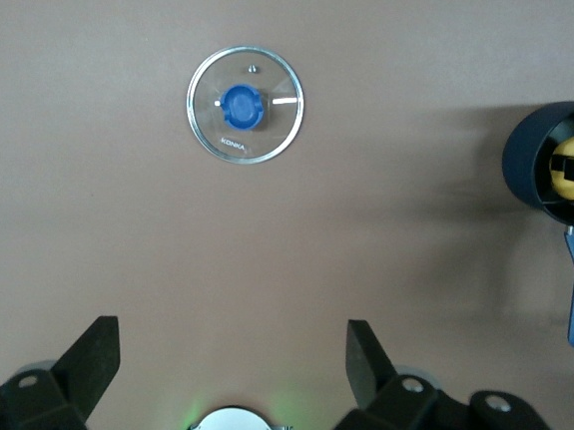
What does the lid at <246, 105> measure across?
Options: 8 centimeters | 17 centimeters
17 centimeters
For this image, determine the depth of the pot at <534, 158>.
Options: 107 centimeters | 73 centimeters | 157 centimeters | 50 centimeters
50 centimeters
